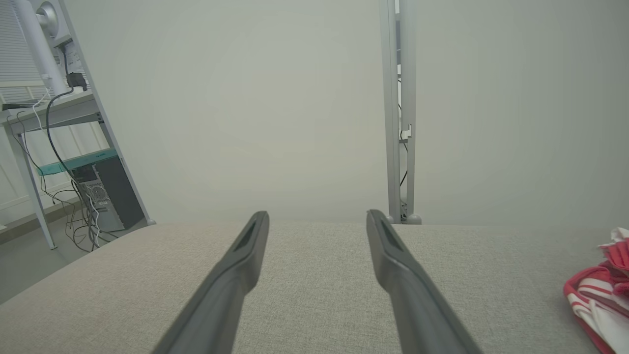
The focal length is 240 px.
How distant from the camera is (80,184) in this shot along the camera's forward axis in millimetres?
1290

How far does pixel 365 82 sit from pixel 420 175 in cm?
29.3

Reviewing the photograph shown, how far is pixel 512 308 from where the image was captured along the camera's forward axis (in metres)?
0.235

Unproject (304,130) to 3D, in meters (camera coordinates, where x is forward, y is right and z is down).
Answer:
(0.717, -0.031, -0.198)

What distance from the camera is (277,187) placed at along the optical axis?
2.617ft

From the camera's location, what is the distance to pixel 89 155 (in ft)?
4.251

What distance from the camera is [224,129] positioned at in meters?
0.770

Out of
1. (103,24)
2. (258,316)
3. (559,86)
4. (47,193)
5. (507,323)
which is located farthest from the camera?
(47,193)

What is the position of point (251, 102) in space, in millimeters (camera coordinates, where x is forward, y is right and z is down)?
(724, -191, -283)

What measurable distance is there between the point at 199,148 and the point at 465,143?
2.630 feet

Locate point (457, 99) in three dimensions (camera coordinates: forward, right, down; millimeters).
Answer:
(588, 351, -239)

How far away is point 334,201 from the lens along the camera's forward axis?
76.1 centimetres

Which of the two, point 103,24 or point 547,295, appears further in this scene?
point 103,24

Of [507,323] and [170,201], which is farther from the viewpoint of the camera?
[170,201]

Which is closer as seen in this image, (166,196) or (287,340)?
(287,340)

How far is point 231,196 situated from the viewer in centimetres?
85.5

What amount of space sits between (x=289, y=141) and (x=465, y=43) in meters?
0.504

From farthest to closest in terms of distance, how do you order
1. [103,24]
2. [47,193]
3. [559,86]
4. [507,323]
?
[47,193] > [103,24] > [559,86] > [507,323]

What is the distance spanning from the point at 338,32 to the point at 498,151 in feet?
1.646

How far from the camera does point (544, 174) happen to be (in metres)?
0.578

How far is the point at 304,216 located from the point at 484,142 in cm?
53.6

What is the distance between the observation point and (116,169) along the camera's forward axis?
56.58 inches

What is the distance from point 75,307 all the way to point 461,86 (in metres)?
0.863
